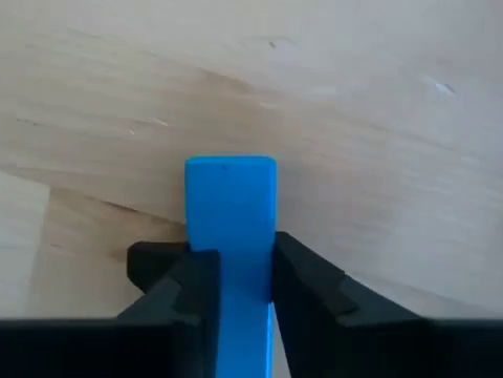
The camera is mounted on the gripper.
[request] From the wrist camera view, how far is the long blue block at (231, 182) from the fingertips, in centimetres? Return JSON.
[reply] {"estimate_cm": 3.1}
